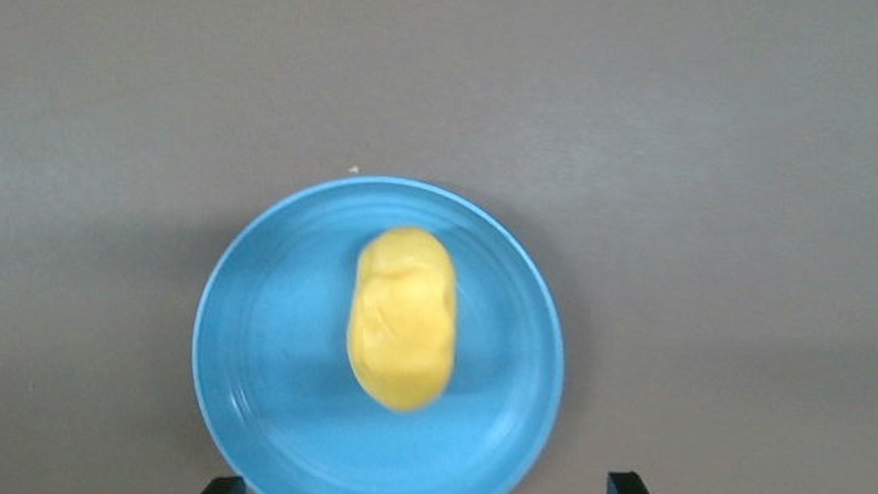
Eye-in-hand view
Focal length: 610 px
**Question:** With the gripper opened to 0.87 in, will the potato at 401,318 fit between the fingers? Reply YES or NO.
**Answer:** NO

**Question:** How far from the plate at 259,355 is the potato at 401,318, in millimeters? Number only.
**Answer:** 96

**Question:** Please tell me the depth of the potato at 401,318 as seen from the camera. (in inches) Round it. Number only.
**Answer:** 12

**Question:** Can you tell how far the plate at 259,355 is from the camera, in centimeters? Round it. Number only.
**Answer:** 34

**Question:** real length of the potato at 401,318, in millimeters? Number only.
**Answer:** 93

